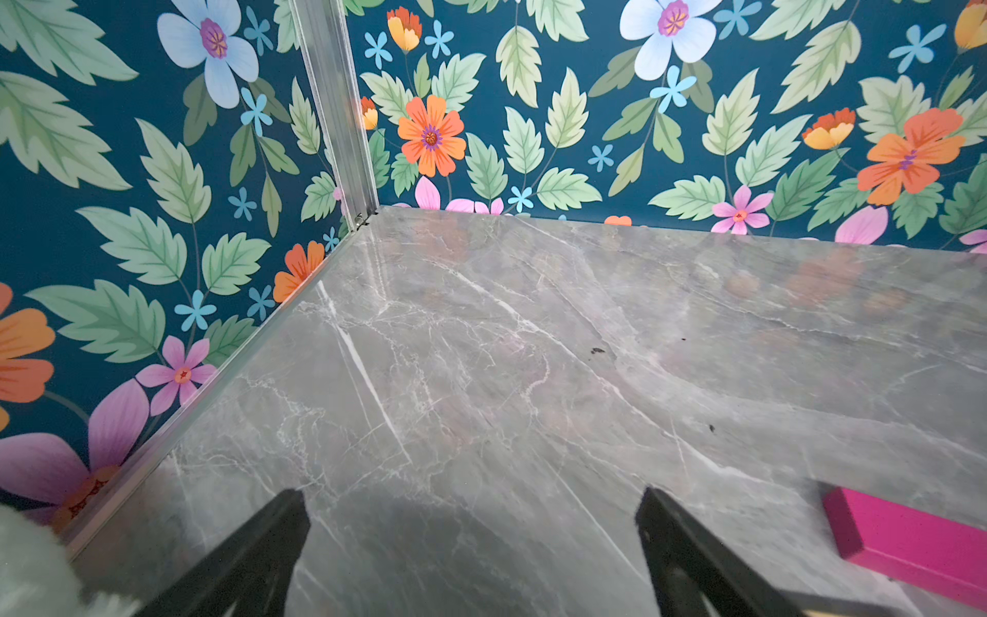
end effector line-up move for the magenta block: 7.0 inches right, 2.6 inches down
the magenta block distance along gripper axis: 1.3 inches
